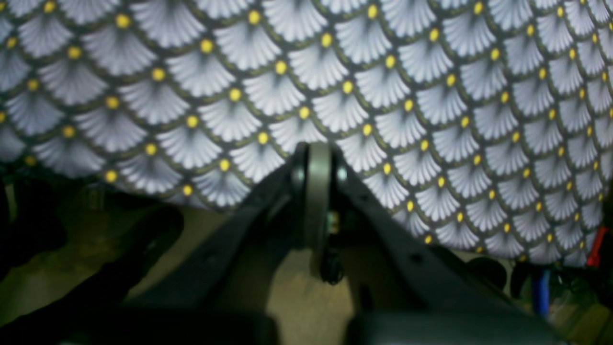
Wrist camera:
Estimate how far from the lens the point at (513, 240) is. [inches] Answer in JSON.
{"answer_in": 7.2}
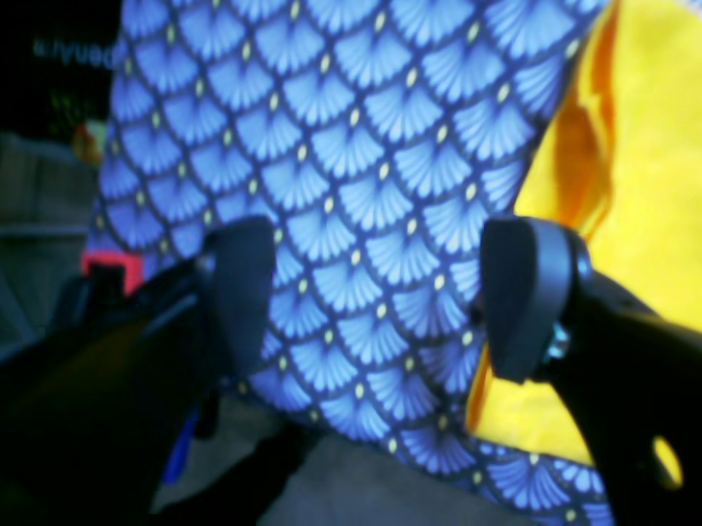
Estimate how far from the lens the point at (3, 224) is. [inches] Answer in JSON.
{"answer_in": 50.2}
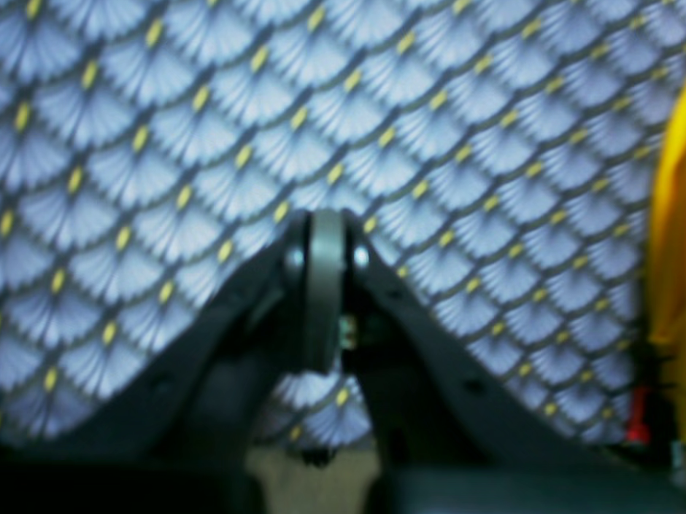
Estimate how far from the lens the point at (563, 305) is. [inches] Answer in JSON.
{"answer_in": 8.2}
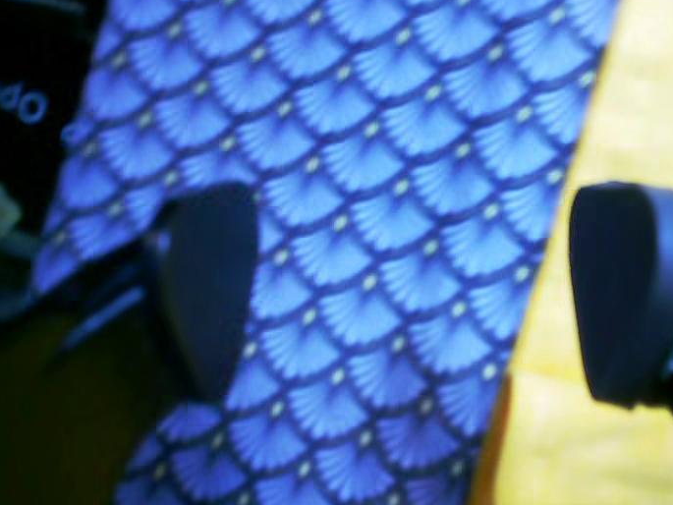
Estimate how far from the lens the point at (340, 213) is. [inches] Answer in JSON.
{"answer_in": 8.7}
